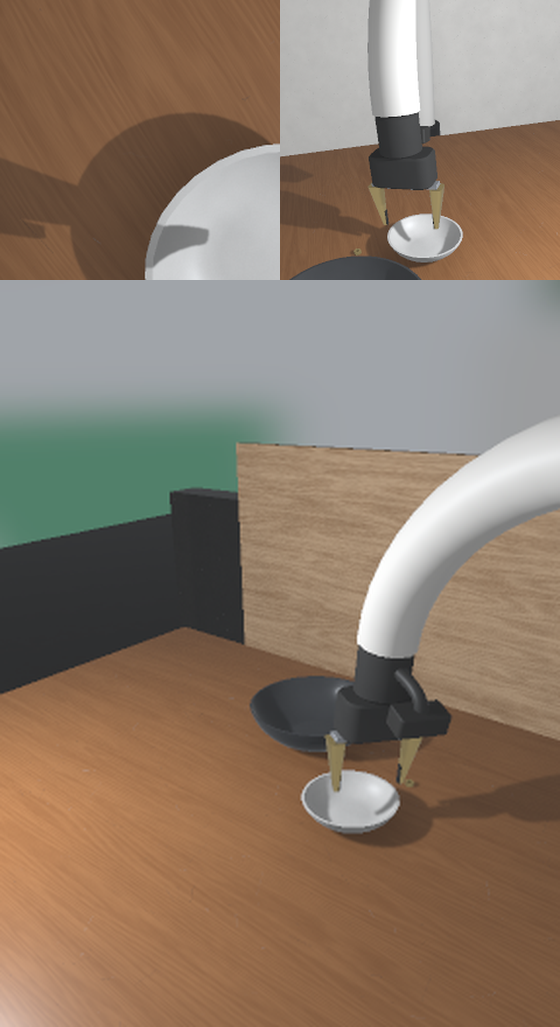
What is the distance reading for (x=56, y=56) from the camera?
142mm

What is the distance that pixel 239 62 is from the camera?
132mm

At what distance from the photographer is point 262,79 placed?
0.430 feet

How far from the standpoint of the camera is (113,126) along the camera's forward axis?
142 millimetres

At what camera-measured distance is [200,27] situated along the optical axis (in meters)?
0.133

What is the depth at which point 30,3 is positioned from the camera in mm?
142

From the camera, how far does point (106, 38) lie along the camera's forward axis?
13.9 cm

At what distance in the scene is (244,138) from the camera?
0.442 feet

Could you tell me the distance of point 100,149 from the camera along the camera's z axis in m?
0.143
